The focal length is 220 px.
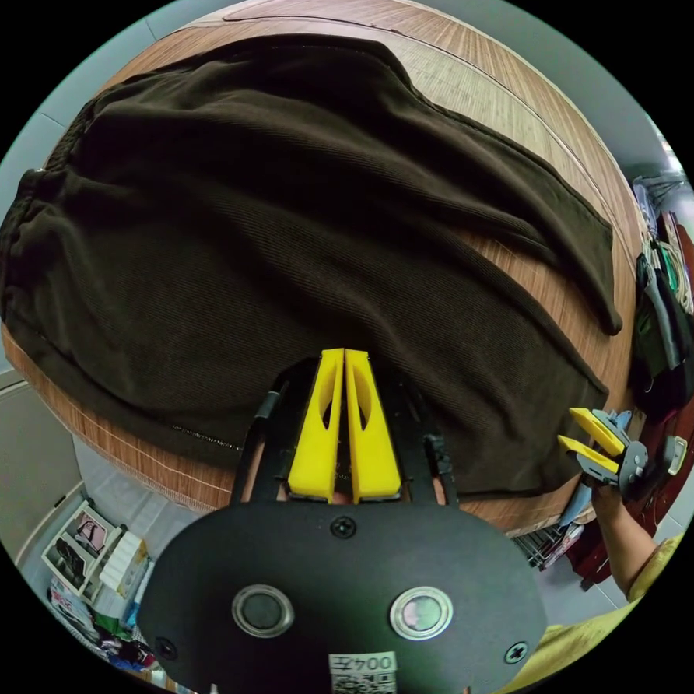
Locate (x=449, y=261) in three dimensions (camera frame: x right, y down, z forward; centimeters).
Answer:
(8.1, -6.8, 15.6)

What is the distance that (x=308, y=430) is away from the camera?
0.08 metres

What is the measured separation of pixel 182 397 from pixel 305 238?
0.486 feet

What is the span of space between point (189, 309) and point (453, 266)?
0.659ft

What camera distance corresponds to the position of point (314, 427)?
0.08 meters

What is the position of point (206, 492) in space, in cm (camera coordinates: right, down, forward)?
(-13.2, 13.5, 15.1)

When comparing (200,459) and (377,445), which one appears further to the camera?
(200,459)

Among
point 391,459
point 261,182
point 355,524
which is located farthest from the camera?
point 261,182

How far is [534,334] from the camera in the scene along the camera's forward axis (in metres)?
0.18

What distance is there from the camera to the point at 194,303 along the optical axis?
0.425 feet

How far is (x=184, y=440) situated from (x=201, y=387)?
0.05 meters

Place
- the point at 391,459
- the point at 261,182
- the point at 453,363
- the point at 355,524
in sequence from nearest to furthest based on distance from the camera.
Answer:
the point at 355,524 → the point at 391,459 → the point at 261,182 → the point at 453,363

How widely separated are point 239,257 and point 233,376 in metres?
0.08

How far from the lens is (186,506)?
14.8cm

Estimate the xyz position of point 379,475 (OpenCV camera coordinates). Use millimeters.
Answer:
(11, 41, 63)

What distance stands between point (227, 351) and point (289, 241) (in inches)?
3.38

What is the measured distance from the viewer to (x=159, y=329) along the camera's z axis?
12.6 cm

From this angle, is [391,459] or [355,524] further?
[391,459]

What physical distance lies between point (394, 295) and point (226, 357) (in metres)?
0.13

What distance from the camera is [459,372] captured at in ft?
0.55

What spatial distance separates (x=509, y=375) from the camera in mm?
178

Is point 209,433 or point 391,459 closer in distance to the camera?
point 391,459

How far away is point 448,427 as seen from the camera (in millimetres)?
171
